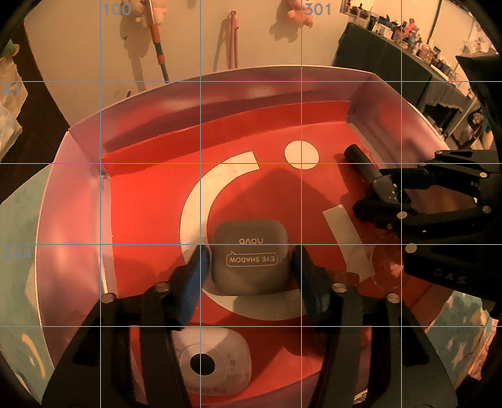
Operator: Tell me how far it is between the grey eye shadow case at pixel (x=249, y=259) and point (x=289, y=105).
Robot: 13.7 centimetres
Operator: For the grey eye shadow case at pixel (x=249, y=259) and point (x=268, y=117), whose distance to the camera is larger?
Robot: point (x=268, y=117)
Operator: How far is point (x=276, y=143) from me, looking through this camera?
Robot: 17.3 centimetres
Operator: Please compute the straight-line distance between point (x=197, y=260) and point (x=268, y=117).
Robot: 13.4 centimetres
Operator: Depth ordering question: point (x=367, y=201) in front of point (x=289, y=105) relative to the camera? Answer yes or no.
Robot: yes
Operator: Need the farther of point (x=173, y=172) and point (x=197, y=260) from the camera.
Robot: point (x=173, y=172)
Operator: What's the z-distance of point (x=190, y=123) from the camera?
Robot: 15.1 centimetres
